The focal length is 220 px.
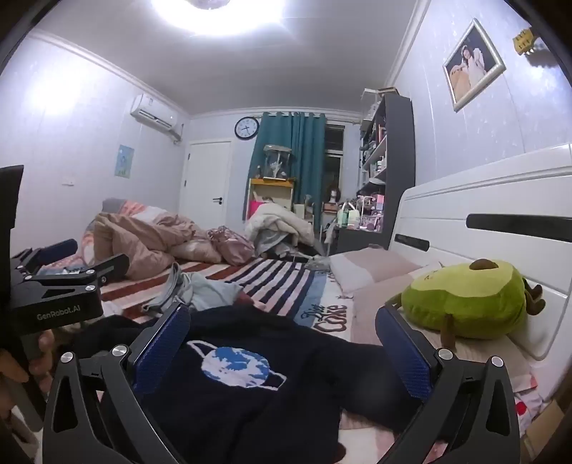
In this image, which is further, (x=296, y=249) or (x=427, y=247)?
(x=296, y=249)

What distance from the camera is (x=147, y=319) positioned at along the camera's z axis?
0.530m

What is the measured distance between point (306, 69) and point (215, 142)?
199.8cm

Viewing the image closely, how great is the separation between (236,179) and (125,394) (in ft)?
11.593

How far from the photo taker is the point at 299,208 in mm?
3064

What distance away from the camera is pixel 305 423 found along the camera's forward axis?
0.857ft

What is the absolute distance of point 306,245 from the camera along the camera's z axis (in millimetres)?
2238

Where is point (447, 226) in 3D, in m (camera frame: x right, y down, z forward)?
(0.737, -0.069, 0.777)

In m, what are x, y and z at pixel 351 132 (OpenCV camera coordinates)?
(1.098, -1.712, 3.006)

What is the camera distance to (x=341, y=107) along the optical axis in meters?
2.833

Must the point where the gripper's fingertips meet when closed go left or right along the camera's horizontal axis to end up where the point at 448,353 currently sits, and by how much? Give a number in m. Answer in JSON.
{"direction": "right", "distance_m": 0.065}

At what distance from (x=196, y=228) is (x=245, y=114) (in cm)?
278.7

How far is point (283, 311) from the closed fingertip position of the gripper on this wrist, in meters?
0.661

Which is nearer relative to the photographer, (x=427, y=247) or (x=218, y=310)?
(x=218, y=310)

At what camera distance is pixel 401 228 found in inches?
53.71

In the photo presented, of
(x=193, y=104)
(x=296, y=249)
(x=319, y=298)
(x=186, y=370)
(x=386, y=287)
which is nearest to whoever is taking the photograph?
(x=186, y=370)

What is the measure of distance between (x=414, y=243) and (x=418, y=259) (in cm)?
14.1

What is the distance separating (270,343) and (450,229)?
0.850 metres

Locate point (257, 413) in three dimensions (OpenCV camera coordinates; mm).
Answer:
(-40, 282, 281)

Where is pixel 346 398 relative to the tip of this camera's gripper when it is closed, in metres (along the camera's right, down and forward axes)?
(0.110, 0.230, 0.164)

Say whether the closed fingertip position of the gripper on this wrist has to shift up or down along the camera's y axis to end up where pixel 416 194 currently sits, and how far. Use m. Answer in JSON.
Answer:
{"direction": "up", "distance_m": 0.339}

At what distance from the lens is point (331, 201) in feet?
10.369

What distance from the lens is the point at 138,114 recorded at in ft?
6.964

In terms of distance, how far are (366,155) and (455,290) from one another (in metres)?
2.465

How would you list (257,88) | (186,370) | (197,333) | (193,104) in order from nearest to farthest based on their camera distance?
1. (186,370)
2. (197,333)
3. (257,88)
4. (193,104)

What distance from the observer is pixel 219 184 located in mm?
3414

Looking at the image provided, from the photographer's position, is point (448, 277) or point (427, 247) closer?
point (448, 277)
